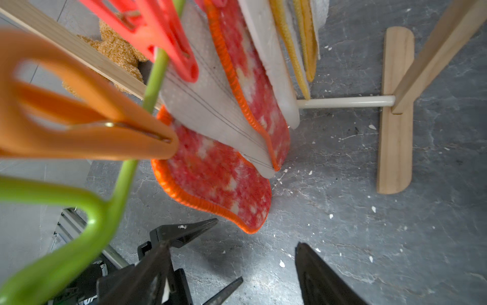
In the wrist camera view, aligning the jaws with the red clip at (149, 27) takes a move of 3.7 cm to the left and 10.0 cm up.
Projected onto the approach axis, the distance from the fingertips to the red clip at (149, 27) comes to 2.5 cm.
